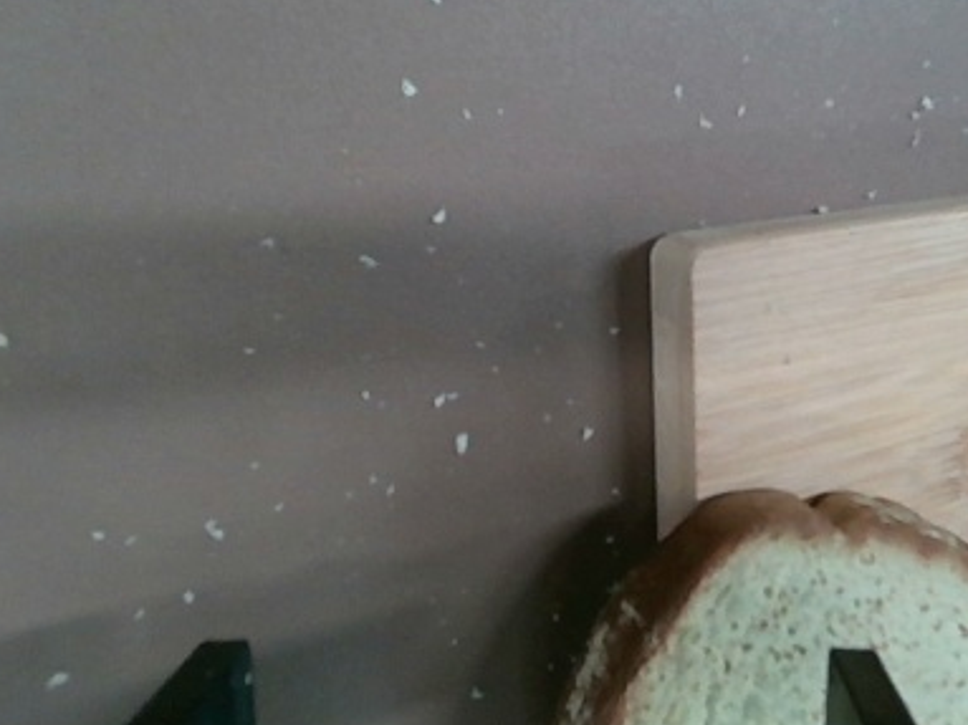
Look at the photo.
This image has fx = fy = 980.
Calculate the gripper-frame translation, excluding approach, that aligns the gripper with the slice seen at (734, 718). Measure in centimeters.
right by 3.6 cm; down by 2.5 cm
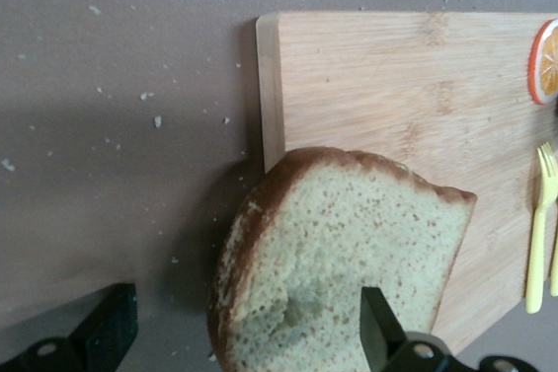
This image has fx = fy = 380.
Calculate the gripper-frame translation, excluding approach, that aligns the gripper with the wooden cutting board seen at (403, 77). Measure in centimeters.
right by 7.3 cm; up by 9.5 cm
